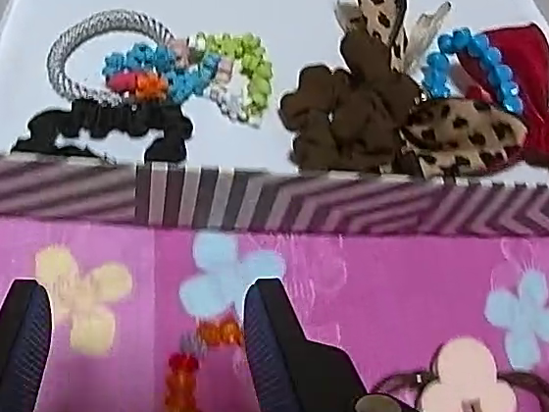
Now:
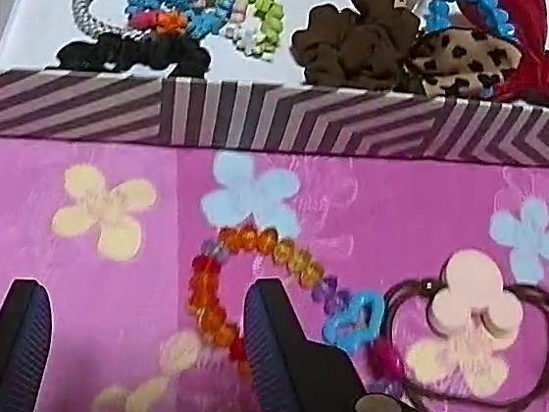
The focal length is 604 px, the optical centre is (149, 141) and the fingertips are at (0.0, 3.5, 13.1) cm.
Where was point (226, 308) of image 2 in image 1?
[203, 411]
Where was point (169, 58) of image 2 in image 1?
[148, 125]
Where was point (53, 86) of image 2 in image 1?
[22, 170]
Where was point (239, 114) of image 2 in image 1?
[221, 199]
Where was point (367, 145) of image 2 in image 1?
[358, 225]
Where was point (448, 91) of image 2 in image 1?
[447, 171]
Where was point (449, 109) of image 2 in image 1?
[447, 189]
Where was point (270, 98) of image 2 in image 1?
[254, 184]
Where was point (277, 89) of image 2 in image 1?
[262, 176]
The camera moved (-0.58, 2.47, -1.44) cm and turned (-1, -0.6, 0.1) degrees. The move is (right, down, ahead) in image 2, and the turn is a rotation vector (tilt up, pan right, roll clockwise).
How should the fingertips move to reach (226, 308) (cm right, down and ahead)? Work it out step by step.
In image 1: (203, 411)
Lens distortion: too large to triangulate
Estimated depth ≈ 18.6 cm
Right of the camera ≈ 2.5 cm
Down from the camera ≈ 5.3 cm
From the fingertips = (right, down, depth) - fingertips = (2.5, 5.3, 18.6) - (0.0, 3.5, 13.1) = (2.5, 1.8, 5.5) cm
Between the fingers? no
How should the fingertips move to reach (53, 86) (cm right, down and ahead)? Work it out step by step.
In image 1: (22, 170)
Lens distortion: small
With the camera's turn undone = (22, 170) rotated by (1, 0.6, -0.1) degrees = (29, 160)
Parallax in y = 160 - 86 = 74 px
Pixels from centre = 160 - 141 = 19 px
Depth = (focal length · move down - pixels from centre · move ahead) / parallax = (604 · 2.47 - 19 · (-1.44)) / 74 = (1491.88 - (-27.36)) / 74 = 1519.24 / 74 = 20.5 cm
Right of the camera = (x - centre x) · depth / focal length = (53 - 149) · 20.5 / 604 = -3.3 cm
Down from the camera = (y - centre y) · depth / focal length = (86 - 141) · 20.5 / 604 = -1.9 cm
From the fingertips = (right, down, depth) - fingertips = (-3.3, -1.9, 20.5) - (0.0, 3.5, 13.1) = (-3.3, -5.4, 7.4) cm
Between the fingers? no
